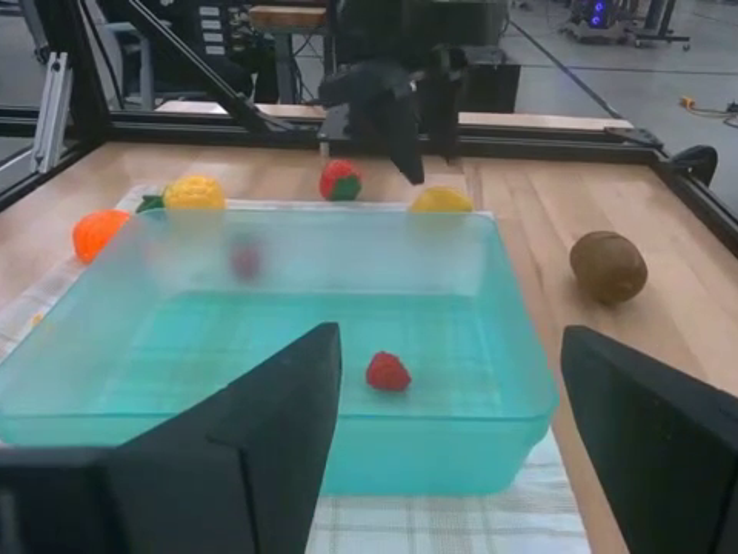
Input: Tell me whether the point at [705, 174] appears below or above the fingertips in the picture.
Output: above
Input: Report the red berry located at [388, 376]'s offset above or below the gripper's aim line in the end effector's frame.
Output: down by 105 mm
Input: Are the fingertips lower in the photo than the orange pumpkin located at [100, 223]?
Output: yep
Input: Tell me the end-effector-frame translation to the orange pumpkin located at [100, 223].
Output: left by 247 mm / down by 44 mm / forward by 288 mm
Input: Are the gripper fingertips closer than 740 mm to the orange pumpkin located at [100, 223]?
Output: yep
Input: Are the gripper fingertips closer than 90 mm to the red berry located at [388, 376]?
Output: nope
